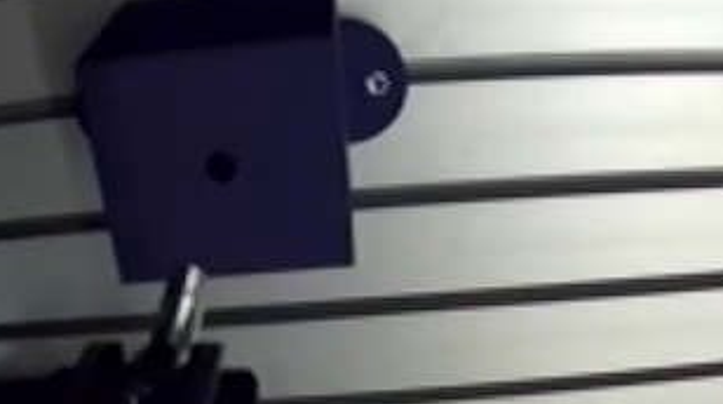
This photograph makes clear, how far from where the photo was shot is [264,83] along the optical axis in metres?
0.25

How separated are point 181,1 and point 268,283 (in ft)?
0.41

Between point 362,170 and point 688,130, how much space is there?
5.09 inches

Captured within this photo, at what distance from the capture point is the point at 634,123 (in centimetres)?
33.6

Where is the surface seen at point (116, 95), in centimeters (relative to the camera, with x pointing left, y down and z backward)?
(6.9, -3.1, -24.9)

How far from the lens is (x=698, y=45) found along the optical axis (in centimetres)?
32.1

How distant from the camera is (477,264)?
14.26 inches

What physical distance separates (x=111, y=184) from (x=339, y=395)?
0.581 ft

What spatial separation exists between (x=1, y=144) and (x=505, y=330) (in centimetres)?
22.1

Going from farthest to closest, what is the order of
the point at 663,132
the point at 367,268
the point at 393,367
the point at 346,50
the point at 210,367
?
the point at 393,367, the point at 367,268, the point at 663,132, the point at 346,50, the point at 210,367

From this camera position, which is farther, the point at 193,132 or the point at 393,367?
the point at 393,367

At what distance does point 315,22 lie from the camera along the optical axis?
0.844ft

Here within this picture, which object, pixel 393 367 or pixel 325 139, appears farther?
pixel 393 367

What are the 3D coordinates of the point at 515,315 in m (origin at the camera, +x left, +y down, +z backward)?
(-0.065, 0.047, -0.375)

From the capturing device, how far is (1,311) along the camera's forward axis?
36.4 centimetres

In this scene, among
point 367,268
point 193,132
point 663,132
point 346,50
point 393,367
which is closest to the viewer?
point 193,132

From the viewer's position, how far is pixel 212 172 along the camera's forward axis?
0.27 metres

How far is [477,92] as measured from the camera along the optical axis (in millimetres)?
328

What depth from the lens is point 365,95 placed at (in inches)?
12.33

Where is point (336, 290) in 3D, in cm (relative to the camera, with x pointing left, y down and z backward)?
(1.0, 3.6, -36.6)

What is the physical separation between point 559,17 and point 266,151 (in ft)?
0.41

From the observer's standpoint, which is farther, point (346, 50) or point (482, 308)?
point (482, 308)

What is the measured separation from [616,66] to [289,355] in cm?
18.0
